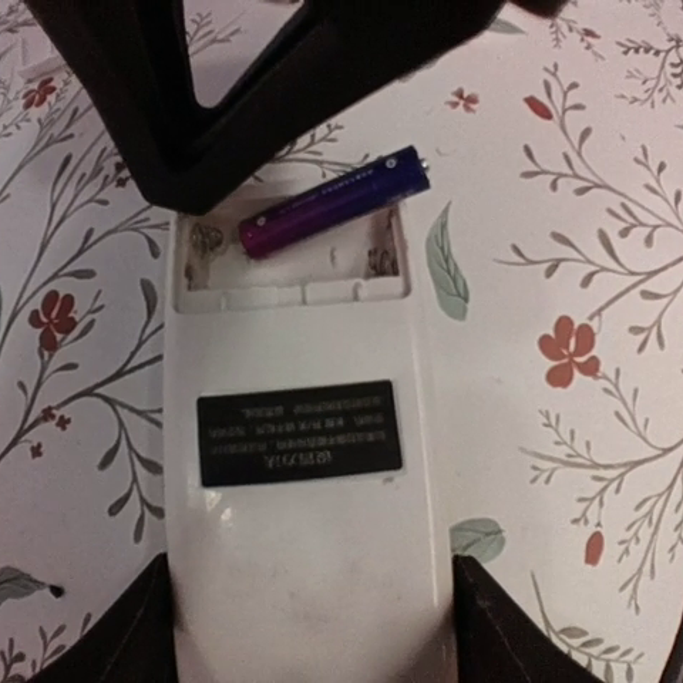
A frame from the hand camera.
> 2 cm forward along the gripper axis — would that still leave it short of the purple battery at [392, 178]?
Yes
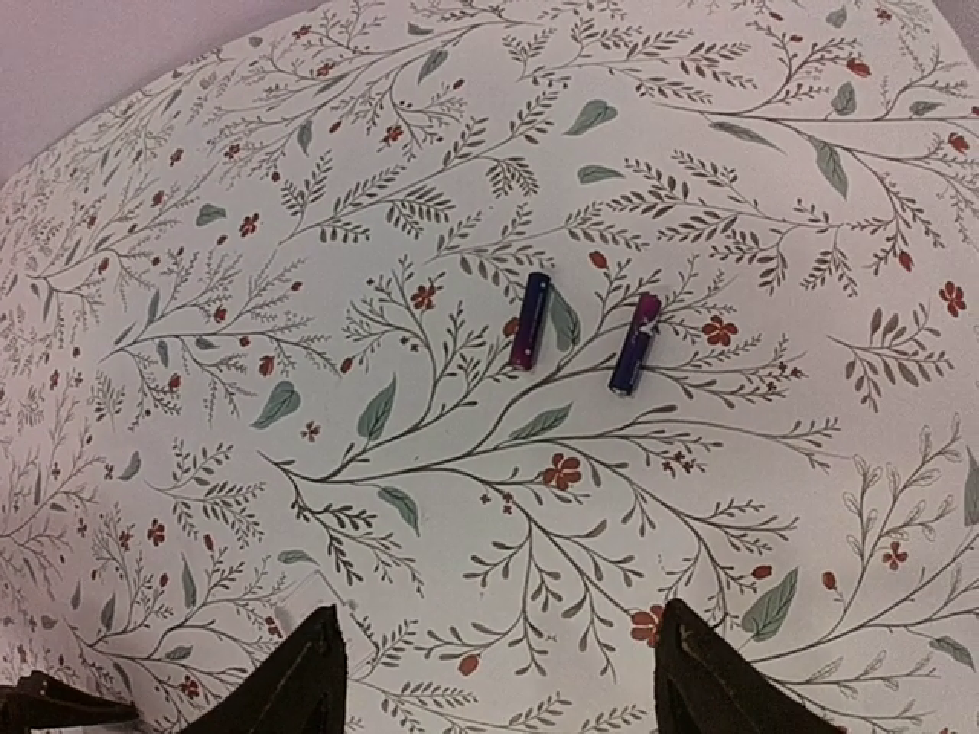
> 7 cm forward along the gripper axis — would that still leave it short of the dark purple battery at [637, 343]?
Yes
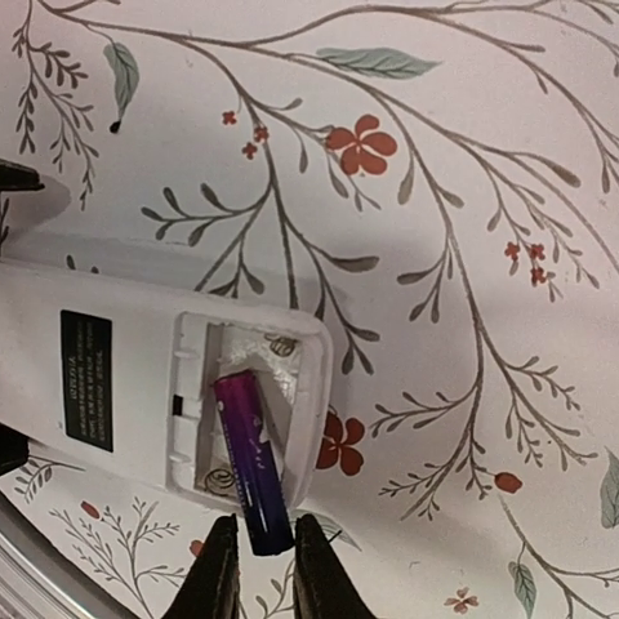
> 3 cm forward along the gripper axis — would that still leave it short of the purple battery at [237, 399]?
No
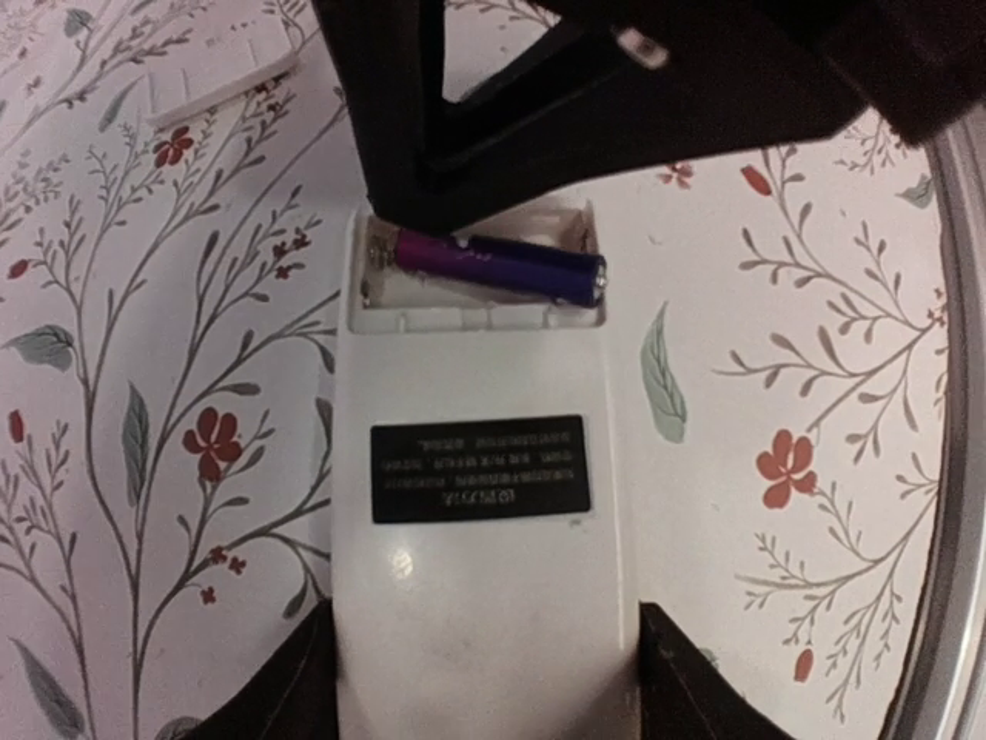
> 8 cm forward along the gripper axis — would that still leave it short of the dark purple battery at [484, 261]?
No
